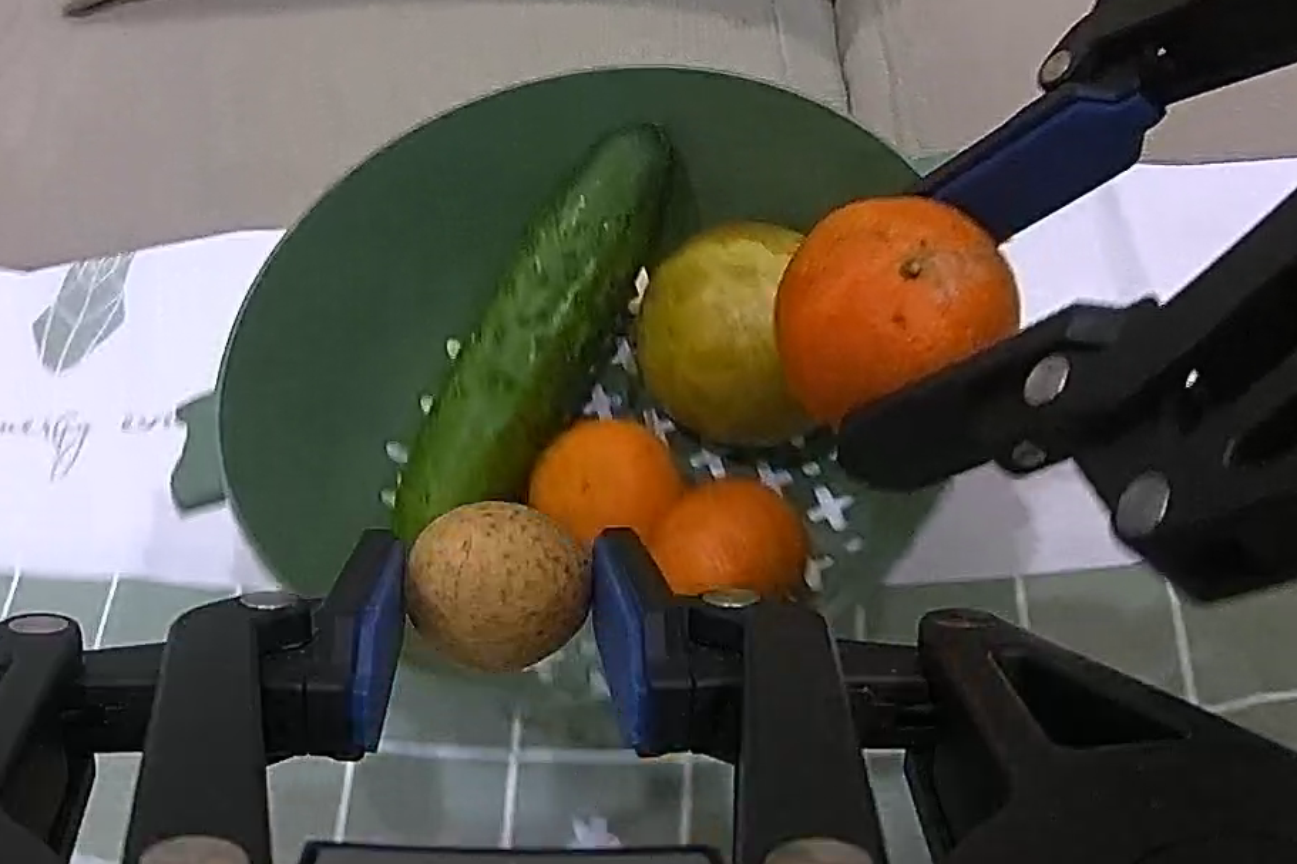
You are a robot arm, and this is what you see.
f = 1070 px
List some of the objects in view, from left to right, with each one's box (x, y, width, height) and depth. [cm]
- green cucumber: [393, 125, 279, 416], 29.5 cm
- yellow green fruit: [635, 222, 178, 226], 28.2 cm

